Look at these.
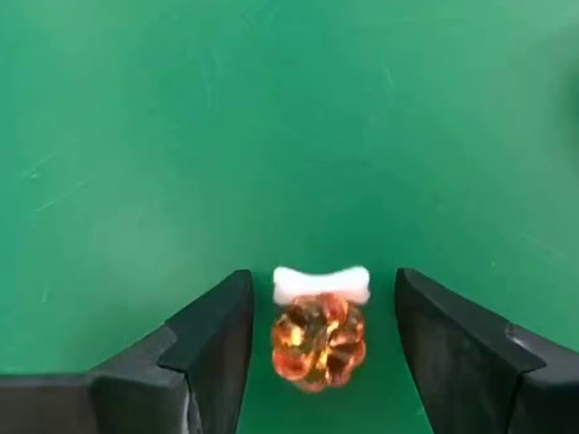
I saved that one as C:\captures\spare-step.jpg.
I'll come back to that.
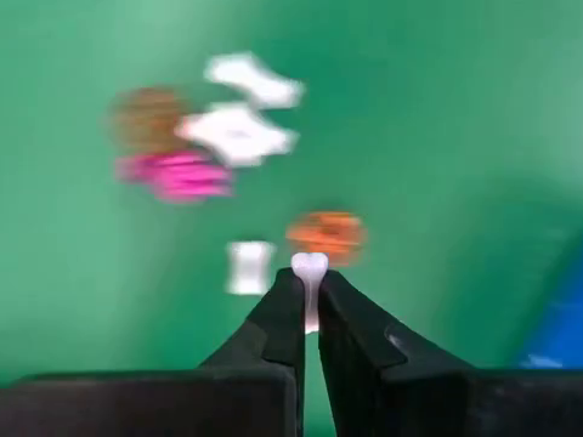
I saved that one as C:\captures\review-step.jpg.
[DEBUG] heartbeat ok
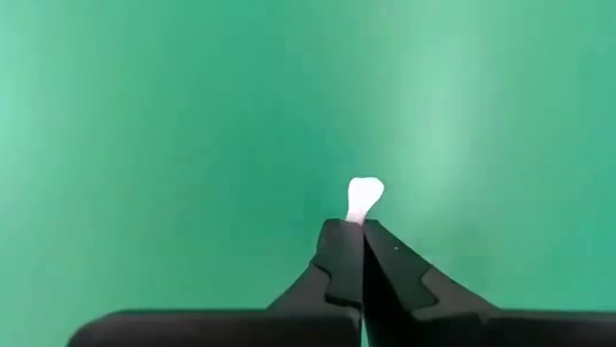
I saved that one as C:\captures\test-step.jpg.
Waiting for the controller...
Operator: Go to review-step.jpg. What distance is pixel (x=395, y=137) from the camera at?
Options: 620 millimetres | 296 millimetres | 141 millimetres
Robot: 141 millimetres
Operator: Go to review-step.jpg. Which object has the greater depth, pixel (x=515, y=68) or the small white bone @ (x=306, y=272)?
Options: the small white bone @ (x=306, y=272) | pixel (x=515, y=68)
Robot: pixel (x=515, y=68)
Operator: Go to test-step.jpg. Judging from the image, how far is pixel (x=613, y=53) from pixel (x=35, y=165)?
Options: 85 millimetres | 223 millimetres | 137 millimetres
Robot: 223 millimetres
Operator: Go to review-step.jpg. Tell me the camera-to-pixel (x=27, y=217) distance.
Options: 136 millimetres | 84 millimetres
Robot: 136 millimetres
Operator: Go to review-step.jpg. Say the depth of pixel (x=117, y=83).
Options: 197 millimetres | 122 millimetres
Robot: 122 millimetres
